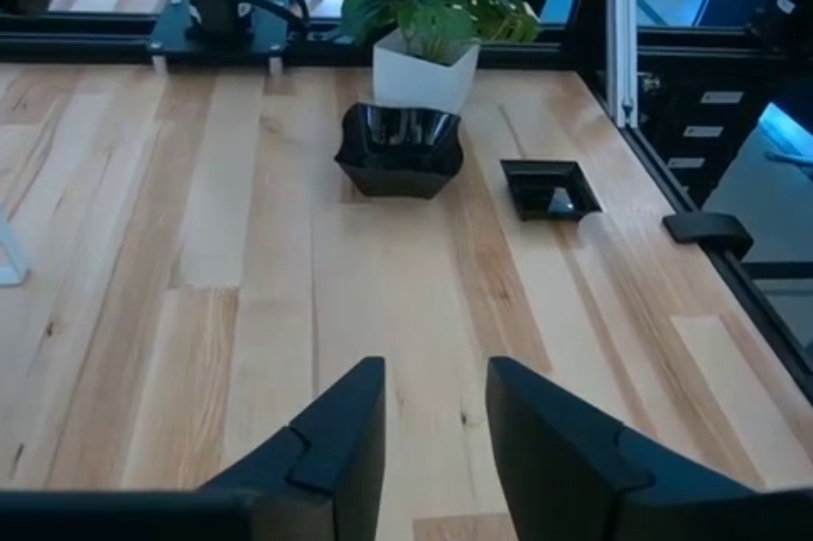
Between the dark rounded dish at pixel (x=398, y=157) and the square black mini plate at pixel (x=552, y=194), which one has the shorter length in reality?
the square black mini plate
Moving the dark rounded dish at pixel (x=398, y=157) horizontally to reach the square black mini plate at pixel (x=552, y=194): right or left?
right
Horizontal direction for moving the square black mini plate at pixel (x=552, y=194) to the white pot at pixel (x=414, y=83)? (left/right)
left
